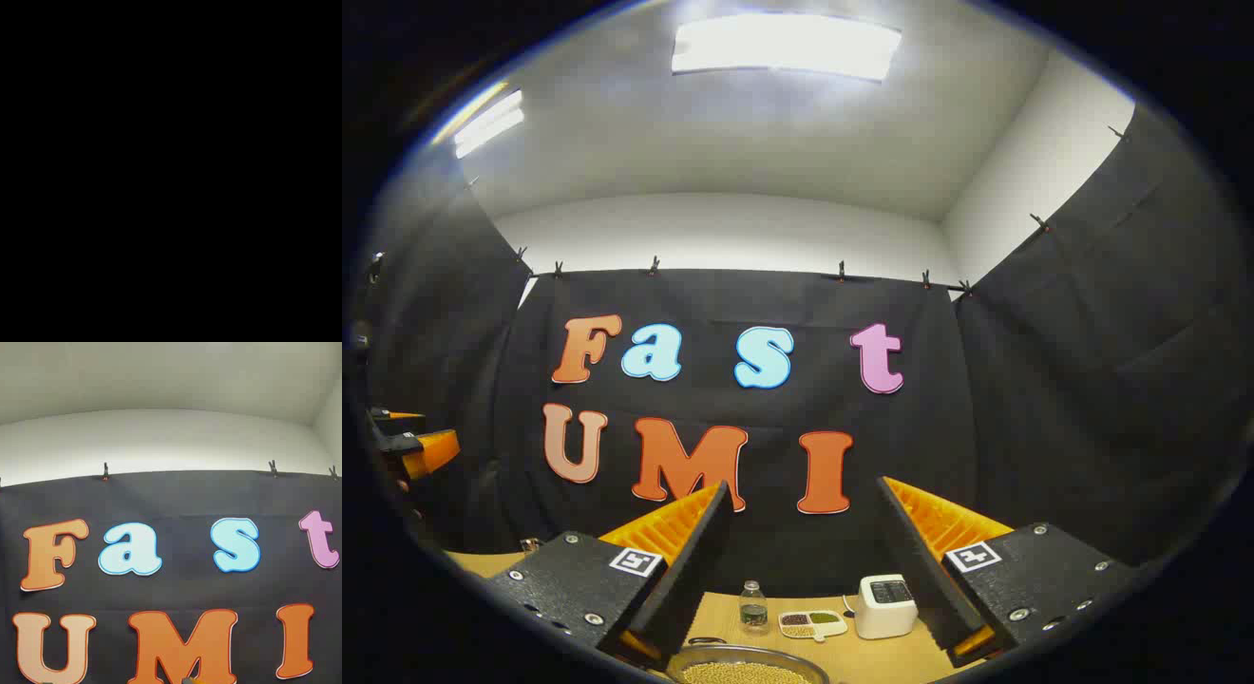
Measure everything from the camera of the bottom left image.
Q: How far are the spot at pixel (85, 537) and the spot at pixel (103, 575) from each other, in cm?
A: 18.7 cm.
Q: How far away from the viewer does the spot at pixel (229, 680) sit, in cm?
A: 61.3 cm.
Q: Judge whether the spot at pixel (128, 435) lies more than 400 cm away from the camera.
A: No.
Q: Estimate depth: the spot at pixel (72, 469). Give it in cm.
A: 200.0 cm.
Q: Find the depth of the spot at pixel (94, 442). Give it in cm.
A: 221.7 cm.
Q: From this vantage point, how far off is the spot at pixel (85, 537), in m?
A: 0.915 m.
